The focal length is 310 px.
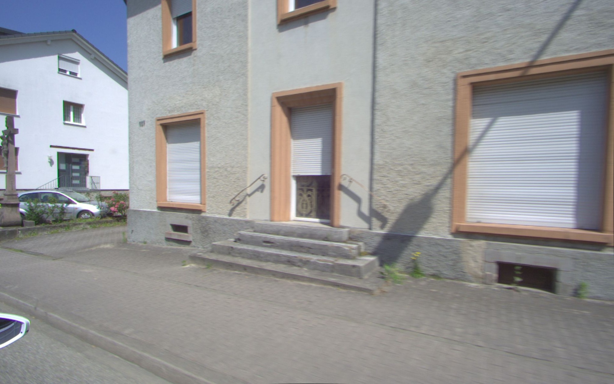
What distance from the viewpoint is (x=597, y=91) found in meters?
3.95

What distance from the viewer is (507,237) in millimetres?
4284

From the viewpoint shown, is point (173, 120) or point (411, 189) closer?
point (411, 189)

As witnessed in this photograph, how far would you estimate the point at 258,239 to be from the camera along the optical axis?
5.78 metres

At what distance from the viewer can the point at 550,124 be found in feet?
13.8

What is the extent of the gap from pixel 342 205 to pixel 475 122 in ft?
7.89

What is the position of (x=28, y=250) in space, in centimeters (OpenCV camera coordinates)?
(-747, 136, 841)

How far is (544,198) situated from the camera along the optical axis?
4.26 meters

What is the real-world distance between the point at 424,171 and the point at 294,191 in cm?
269

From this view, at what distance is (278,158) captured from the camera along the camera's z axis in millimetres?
6286

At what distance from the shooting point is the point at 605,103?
12.8ft

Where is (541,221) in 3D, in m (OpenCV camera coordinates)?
(3.19, 0.31, 4.28)

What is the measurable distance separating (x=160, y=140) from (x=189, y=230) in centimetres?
246

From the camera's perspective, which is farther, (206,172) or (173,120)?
(173,120)

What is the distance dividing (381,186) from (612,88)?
303 centimetres

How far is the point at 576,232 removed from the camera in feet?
13.1

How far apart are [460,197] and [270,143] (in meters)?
3.62

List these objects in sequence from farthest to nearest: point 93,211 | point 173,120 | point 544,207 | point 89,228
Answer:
point 93,211, point 89,228, point 173,120, point 544,207

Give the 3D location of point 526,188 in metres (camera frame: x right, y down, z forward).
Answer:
(3.04, -0.12, 4.35)

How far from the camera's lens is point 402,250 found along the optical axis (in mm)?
4962

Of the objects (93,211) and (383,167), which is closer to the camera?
(383,167)

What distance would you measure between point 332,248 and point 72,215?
11868mm

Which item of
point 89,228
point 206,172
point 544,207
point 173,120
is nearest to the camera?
point 544,207
